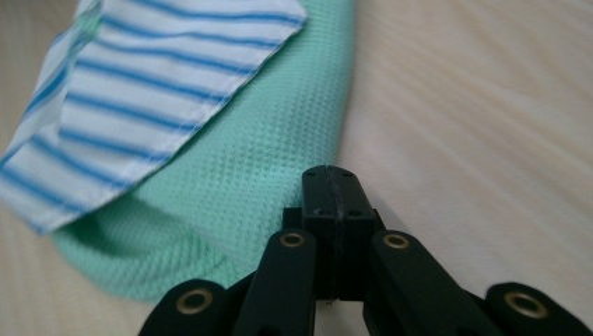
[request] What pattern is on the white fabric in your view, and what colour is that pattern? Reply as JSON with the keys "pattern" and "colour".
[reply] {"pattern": "stripes", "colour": "blue"}
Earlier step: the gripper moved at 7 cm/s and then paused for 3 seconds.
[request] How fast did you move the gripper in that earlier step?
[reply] 7 cm/s
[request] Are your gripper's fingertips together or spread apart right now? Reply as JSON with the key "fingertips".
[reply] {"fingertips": "together"}
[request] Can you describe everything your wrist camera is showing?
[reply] My black gripper reaches in from the bottom of the view, over a pale surface with a wood-like grain. To the left lies a soft mint-green fabric item with a waffle-like texture, and a piece of striped fabric sits on top of it.
[request] Need to know the nearer one: the surface at x=333, y=226 or the mint-green waffle-textured cloth at x=280, y=161.
[reply] The surface at x=333, y=226.
